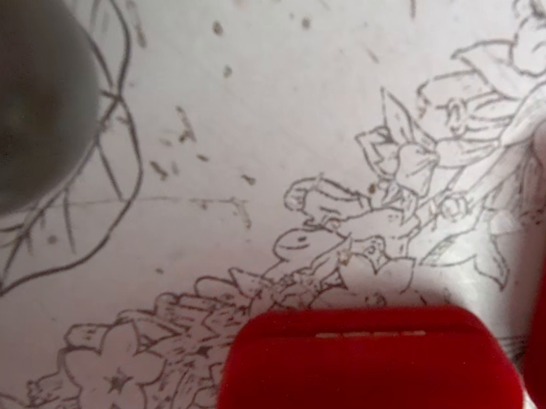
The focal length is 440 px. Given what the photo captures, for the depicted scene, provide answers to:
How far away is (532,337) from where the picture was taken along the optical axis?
8.5 cm

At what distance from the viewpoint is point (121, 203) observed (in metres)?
0.09

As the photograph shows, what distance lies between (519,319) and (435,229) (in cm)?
2.9

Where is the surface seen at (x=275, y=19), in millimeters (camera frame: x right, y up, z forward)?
(1, 29, 77)

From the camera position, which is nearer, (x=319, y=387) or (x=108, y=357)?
(x=319, y=387)

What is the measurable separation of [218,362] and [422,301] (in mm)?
44

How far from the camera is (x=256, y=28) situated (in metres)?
0.08

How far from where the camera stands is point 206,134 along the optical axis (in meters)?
0.08

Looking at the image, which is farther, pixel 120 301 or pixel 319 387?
pixel 120 301

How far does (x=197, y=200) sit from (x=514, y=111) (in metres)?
0.06

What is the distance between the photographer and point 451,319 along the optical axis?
8.1 centimetres

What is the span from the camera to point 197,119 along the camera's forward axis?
82mm

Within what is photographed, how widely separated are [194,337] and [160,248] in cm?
1.8

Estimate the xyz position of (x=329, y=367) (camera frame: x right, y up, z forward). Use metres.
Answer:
(0.009, -0.025, 0.069)

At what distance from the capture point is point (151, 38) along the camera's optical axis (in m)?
0.08

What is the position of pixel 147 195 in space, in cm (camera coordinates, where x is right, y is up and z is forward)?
(-2.1, 0.1, 8.5)

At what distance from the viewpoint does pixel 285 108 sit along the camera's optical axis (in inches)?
3.16

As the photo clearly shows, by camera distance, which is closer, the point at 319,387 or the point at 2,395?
the point at 319,387

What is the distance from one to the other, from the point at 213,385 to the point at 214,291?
0.78 inches

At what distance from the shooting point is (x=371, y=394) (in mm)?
68

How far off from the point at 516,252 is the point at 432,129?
31 mm
